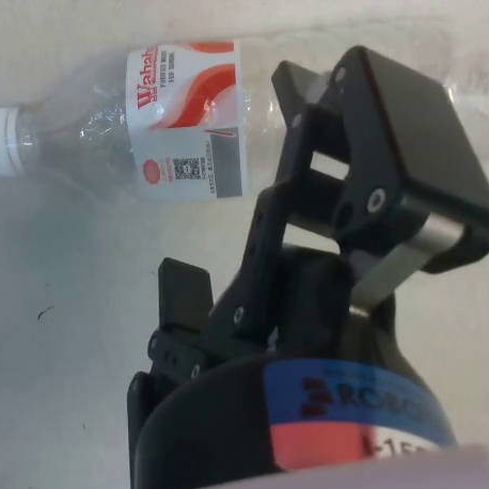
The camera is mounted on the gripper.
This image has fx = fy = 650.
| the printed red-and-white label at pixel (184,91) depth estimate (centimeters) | 26.7 |
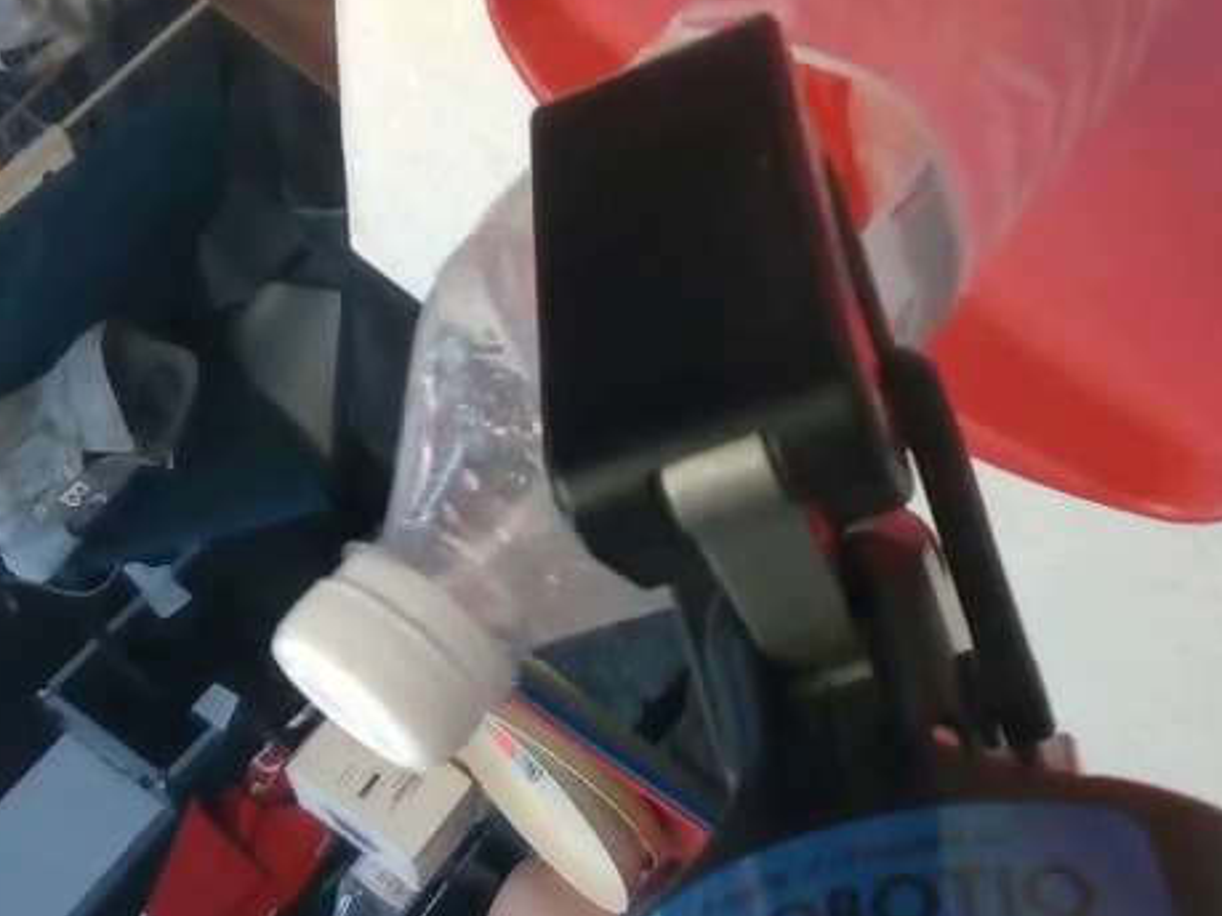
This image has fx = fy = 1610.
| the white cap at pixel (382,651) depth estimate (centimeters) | 21.4 |
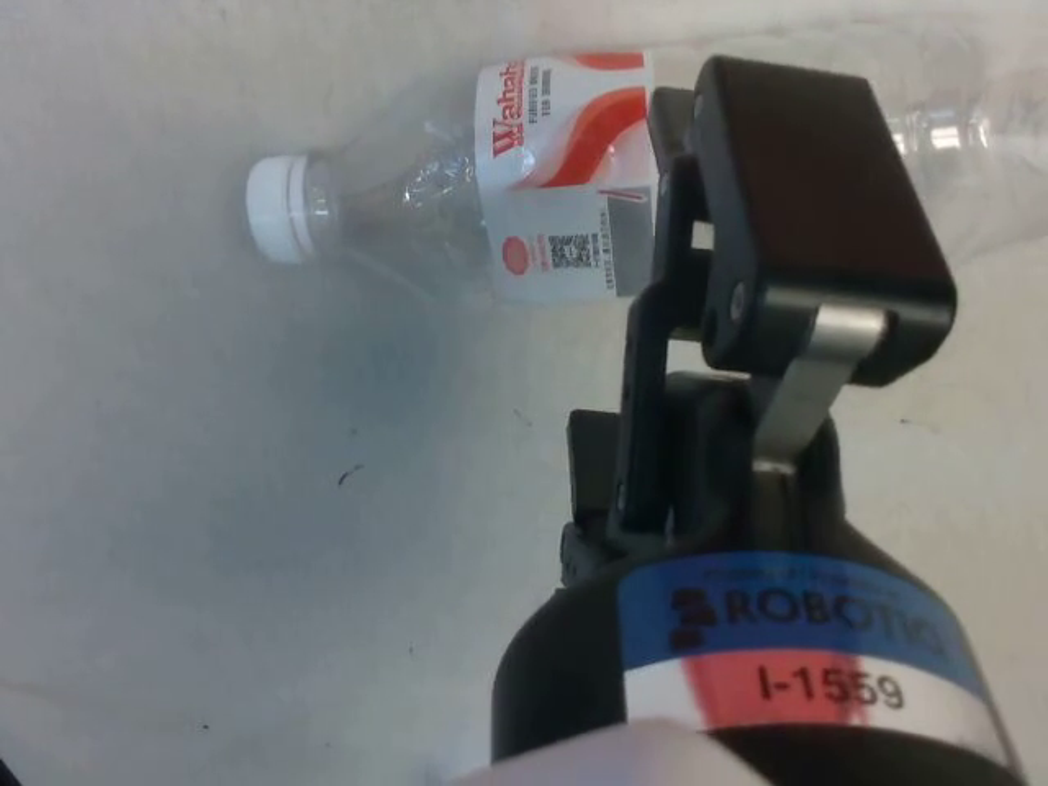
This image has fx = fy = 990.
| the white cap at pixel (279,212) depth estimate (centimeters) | 29.1 |
